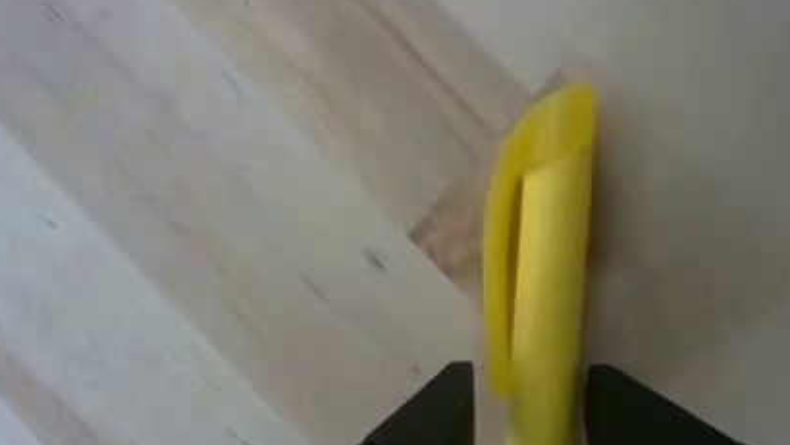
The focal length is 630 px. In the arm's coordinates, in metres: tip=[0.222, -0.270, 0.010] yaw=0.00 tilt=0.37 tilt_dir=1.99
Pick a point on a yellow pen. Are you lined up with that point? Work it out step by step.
Yellow pen: at (542, 172)
Spot straight below the gripper: (531, 390)
Offset right in the picture ~ 0.003 m
Offset up in the picture ~ 0.035 m
Picture right, in the arm's axes = (cos(yaw), sin(yaw)) = (cos(0.00), sin(0.00)) = (1.000, 0.000)
Picture up, in the arm's axes = (-sin(yaw), cos(yaw)) = (0.000, 1.000)
Move = offset right * picture right + offset up * picture up = 0.003 * (1.000, 0.000) + 0.035 * (0.000, 1.000) = (0.003, 0.035) m
New position = tip + move = (0.222, -0.270) + (0.003, 0.035) = (0.225, -0.235) m
Length of the move = sqrt(0.003**2 + 0.035**2) = 0.035 m
Lined up (within 0.02 m)? 0.035 >= 0.02, so no
